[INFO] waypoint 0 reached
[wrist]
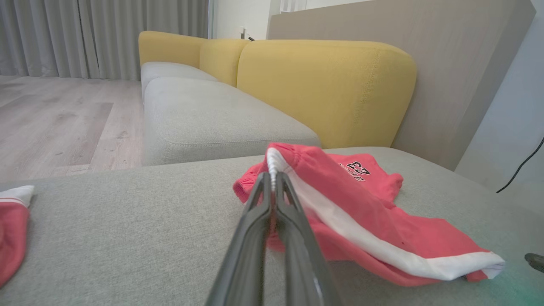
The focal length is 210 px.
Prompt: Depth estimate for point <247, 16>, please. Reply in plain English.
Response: Approximately 200.1 cm.

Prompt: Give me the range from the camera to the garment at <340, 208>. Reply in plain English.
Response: It's roughly 13.5 cm from the lens.

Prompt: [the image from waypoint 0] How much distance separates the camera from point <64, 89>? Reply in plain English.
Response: I'd estimate 202.0 cm.

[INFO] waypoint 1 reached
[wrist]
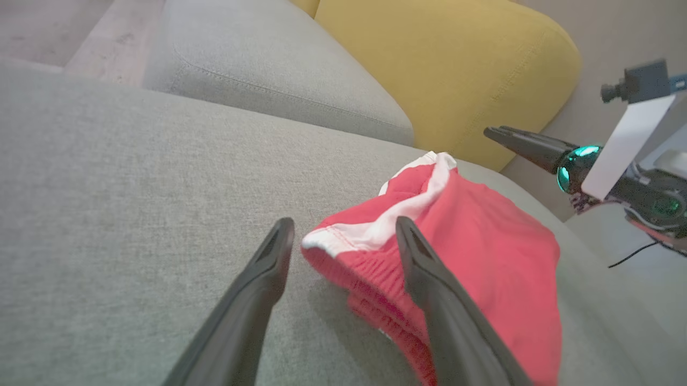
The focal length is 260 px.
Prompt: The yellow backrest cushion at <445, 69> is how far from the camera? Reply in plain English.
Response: Roughly 67.4 cm.

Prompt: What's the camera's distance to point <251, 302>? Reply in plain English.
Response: Point <251, 302> sits about 6.9 cm away.

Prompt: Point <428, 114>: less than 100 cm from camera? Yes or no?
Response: Yes

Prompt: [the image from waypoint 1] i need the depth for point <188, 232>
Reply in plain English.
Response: It's about 13.2 cm away.

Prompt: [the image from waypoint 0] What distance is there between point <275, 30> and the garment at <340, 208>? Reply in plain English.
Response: Approximately 185.2 cm.

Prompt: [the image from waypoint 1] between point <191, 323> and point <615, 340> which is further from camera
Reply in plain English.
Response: I'd go with point <615, 340>.

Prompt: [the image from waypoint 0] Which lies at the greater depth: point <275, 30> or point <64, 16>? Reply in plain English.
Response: Point <64, 16> is farther.

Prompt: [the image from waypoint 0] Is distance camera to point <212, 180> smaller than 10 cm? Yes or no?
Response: No

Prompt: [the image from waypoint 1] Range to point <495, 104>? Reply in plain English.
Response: 59.7 cm from the camera.

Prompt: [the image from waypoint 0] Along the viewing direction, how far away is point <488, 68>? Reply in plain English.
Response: Roughly 63.7 cm.

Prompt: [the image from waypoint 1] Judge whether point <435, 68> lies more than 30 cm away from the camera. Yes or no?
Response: Yes

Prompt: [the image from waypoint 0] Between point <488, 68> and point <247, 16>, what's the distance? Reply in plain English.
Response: Looks like 200.4 cm.

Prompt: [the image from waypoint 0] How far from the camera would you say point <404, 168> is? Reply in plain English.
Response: It's 47.9 cm away.

